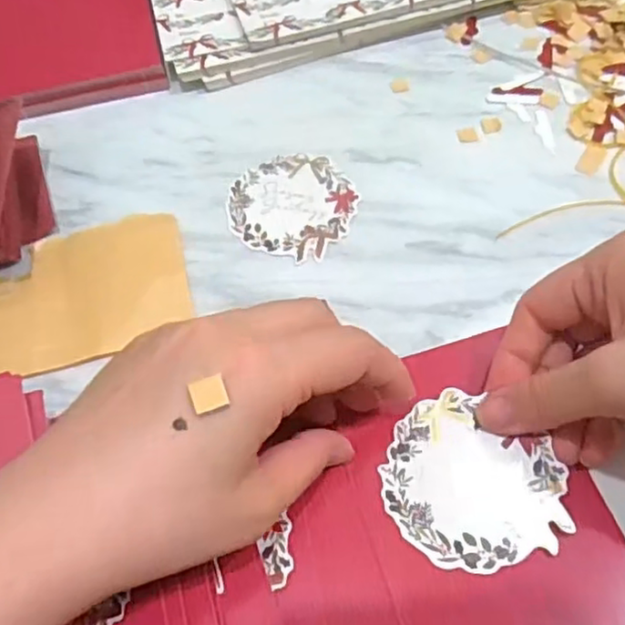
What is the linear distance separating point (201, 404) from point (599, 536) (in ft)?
0.531

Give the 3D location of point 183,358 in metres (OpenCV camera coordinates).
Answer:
(-0.041, 0.015, 0.208)

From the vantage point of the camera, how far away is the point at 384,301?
310mm

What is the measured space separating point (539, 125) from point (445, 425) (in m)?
0.194

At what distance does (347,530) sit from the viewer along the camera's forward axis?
0.255m

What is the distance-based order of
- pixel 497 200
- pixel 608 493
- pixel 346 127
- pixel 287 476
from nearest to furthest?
1. pixel 287 476
2. pixel 608 493
3. pixel 497 200
4. pixel 346 127

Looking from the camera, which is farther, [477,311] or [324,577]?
[477,311]

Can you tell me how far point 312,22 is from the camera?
0.389 meters

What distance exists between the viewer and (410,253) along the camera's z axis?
0.326m

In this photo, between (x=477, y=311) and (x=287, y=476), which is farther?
(x=477, y=311)

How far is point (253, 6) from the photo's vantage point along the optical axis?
40.4 centimetres

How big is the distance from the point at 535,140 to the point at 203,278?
198 millimetres

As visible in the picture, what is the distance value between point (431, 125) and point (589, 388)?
206 mm

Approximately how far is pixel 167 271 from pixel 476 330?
15.5 cm

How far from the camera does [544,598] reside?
0.782 feet

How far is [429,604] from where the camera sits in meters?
0.240

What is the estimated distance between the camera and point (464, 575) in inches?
9.63

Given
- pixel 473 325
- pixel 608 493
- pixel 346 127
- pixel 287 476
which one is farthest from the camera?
pixel 346 127

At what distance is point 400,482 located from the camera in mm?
263

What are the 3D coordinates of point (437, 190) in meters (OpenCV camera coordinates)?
(0.067, -0.065, 0.346)

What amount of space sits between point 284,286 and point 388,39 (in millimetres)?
194

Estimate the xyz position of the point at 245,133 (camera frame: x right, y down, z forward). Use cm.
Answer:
(-3.9, -10.4, 37.6)

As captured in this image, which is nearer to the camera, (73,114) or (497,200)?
(497,200)
